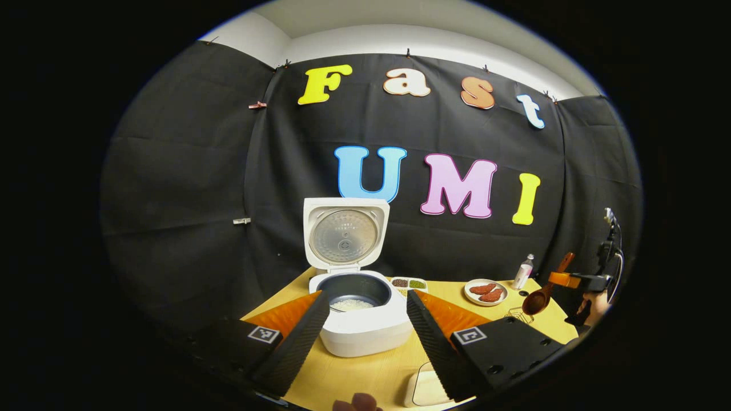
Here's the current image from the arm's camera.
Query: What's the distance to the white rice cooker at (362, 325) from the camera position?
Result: 29.7 cm.
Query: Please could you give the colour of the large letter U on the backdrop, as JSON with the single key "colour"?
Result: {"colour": "blue"}
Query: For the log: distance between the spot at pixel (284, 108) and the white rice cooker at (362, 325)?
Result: 111.3 cm.
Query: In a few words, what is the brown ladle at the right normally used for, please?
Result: Scooping and serving food.
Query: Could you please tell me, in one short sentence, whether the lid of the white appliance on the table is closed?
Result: No, the lid is open.
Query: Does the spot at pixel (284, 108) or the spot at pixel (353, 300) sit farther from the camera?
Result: The spot at pixel (284, 108).
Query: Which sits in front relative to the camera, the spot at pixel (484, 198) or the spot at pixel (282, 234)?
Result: The spot at pixel (484, 198).
